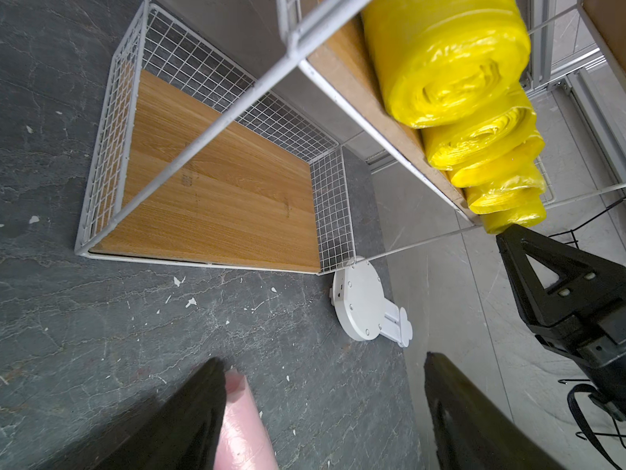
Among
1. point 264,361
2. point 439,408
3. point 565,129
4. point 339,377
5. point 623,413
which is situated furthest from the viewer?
point 565,129

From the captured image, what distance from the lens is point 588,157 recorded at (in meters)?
0.482

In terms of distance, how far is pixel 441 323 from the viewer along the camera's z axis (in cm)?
62.2

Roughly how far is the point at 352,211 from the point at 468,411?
0.546m

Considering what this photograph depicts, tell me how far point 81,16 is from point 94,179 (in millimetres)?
164

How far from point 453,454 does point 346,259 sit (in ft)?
1.092

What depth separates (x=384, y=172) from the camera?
779mm

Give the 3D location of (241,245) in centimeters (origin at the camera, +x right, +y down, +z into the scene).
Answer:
(-8.6, 1.1, 32.8)

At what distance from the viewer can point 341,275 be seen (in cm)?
41.9

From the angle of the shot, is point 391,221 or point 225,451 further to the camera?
point 391,221

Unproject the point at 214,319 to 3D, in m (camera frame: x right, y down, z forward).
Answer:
(-0.104, 0.084, 0.291)

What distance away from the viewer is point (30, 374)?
7.40 inches

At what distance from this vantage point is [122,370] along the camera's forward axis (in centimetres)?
22.4

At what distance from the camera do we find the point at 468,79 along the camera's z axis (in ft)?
0.309

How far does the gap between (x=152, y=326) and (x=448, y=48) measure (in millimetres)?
283

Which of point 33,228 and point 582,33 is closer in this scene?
point 33,228

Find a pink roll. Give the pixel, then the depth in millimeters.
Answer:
(242, 427), 241 millimeters

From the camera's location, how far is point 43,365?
19.3 cm
